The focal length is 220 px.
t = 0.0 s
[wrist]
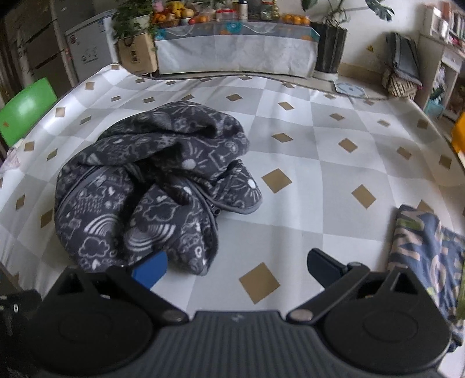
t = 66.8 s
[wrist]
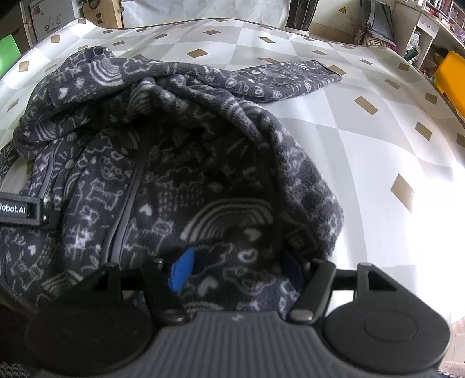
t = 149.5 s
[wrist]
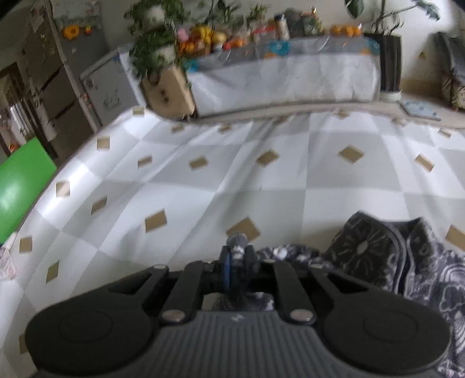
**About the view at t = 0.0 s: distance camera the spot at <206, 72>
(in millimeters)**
That's 1459 millimetres.

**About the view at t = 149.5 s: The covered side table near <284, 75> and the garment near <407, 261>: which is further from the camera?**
It would be the covered side table.

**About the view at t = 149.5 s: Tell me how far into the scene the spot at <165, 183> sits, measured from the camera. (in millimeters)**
Approximately 454 millimetres.

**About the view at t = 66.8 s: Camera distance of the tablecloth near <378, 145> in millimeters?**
I'd say 259 millimetres.

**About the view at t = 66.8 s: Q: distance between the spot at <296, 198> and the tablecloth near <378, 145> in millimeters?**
Just about 232 millimetres.

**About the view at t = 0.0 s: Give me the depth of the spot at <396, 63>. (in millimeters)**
Around 1093 millimetres.

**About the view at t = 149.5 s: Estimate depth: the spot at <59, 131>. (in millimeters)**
Depth: 1544 millimetres.

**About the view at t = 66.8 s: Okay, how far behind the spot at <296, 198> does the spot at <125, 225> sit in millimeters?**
33 millimetres more distance.

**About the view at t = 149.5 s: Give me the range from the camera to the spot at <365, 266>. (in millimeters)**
160 millimetres.

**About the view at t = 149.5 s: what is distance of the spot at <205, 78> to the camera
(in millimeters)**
I'd say 1225 millimetres.

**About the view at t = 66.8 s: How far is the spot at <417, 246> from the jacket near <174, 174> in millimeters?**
They're about 275 millimetres apart.

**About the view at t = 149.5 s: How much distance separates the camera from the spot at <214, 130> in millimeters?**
Roughly 636 millimetres.

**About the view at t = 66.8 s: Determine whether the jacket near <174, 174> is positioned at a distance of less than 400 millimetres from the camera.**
Yes

